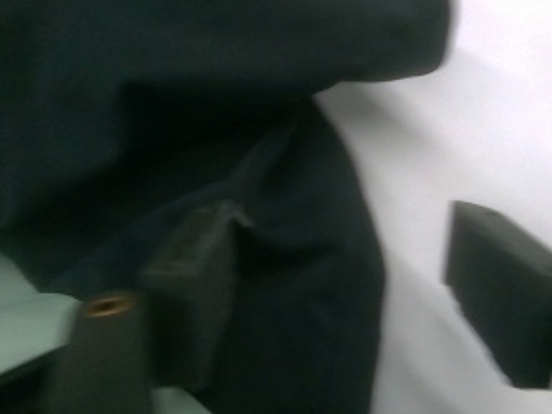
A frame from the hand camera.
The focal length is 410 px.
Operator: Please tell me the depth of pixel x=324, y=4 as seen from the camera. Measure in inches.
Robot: 3.9 in
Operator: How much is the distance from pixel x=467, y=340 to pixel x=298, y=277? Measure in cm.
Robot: 4.9 cm
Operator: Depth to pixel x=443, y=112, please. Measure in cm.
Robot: 16.1 cm
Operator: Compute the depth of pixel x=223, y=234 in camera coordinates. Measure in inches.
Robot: 3.3 in
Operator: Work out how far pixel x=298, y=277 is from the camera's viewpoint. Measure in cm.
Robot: 10.5 cm
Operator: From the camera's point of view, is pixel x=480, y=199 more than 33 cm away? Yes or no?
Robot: No
